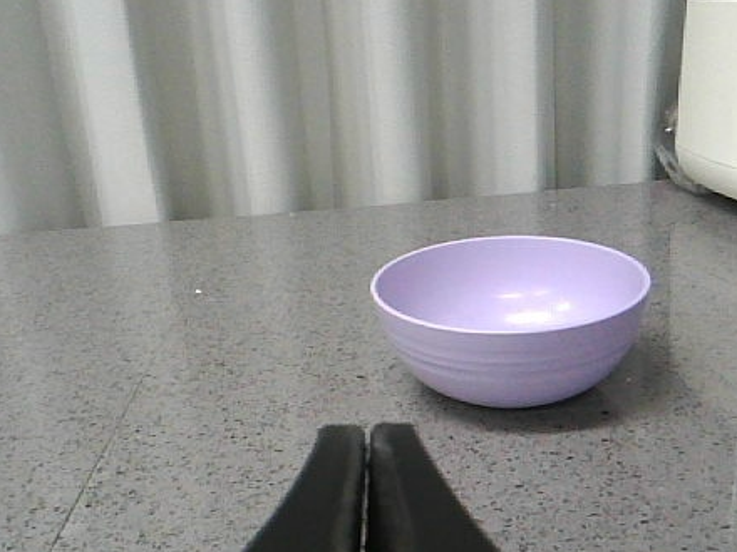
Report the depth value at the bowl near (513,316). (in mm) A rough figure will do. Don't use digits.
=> Four hundred sixty-four millimetres.
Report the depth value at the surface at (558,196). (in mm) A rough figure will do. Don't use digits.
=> Seven hundred eighty-two millimetres.
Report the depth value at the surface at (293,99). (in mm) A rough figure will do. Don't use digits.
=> Seven hundred ninety-two millimetres.
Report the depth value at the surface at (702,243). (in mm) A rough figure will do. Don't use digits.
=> Six hundred eighteen millimetres.
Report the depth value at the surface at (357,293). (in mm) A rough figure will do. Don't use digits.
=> Five hundred seventy-nine millimetres.
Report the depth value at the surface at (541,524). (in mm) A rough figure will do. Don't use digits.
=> Three hundred twenty-two millimetres.
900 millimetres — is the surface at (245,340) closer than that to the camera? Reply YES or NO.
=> YES.
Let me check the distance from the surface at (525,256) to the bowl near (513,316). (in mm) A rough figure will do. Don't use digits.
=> Thirty-four millimetres.
